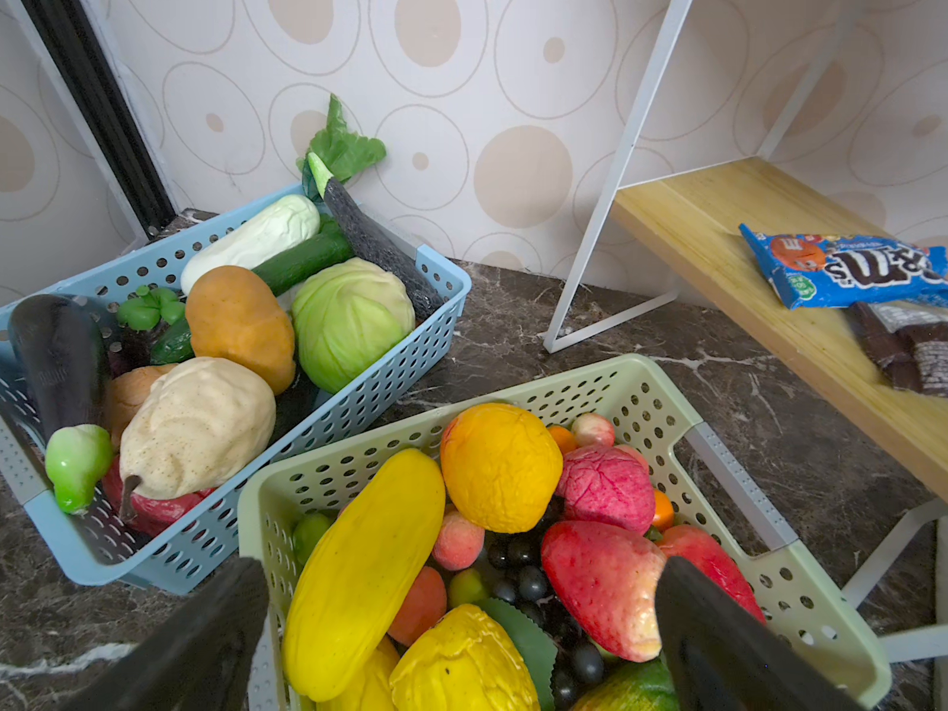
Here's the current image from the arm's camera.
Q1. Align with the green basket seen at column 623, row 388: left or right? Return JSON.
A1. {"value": "right"}

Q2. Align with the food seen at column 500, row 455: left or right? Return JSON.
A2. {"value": "right"}

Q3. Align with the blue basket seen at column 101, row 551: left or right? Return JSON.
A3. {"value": "left"}

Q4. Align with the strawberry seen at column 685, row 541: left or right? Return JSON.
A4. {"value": "right"}

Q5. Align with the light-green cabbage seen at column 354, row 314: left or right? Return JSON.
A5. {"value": "left"}

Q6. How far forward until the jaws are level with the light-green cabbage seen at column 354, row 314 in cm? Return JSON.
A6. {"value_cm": 19.6}

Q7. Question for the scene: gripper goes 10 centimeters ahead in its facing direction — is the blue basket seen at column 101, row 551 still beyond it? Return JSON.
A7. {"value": false}

